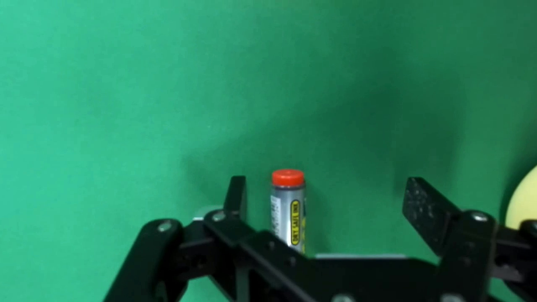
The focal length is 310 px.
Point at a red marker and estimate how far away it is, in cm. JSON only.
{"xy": [287, 209], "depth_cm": 16.0}
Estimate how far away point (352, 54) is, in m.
0.163
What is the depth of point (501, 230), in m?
0.115
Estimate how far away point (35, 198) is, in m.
0.167
